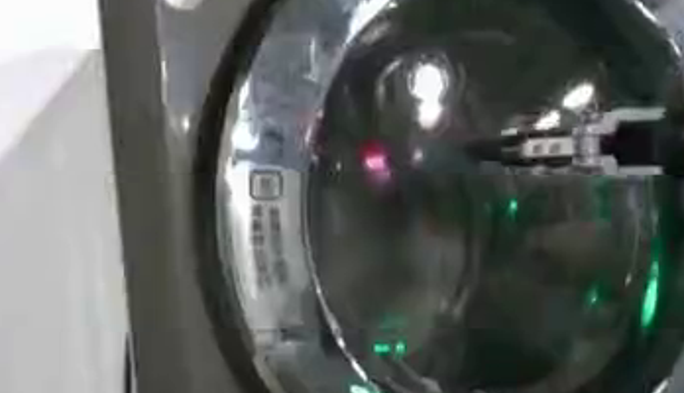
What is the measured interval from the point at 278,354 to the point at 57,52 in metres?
1.153

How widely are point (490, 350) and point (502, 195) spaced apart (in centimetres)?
14.9

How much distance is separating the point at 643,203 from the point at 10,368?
3.919 feet

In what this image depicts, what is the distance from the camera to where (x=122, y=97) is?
21.32 inches

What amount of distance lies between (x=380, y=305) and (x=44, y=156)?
1036mm

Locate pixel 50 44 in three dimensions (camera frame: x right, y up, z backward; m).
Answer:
(-0.623, 0.322, -1.406)

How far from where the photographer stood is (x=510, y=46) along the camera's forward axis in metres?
0.635

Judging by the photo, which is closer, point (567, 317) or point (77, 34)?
point (567, 317)

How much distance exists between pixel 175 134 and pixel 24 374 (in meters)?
0.983

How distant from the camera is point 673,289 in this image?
62.5 cm

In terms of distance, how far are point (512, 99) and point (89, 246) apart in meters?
1.023

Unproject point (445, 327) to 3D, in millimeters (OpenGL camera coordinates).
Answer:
(97, -123, -602)

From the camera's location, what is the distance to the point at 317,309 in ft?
1.664

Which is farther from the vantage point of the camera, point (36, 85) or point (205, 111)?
point (36, 85)

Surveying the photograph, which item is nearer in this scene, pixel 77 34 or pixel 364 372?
pixel 364 372

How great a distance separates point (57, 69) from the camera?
140.3 cm

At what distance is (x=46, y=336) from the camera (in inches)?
50.98

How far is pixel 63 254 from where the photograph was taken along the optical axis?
1.338m

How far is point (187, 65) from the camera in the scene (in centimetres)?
53.8

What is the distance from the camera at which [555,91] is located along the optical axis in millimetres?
641

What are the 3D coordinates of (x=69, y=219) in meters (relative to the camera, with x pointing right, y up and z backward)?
(-0.573, -0.049, -1.355)
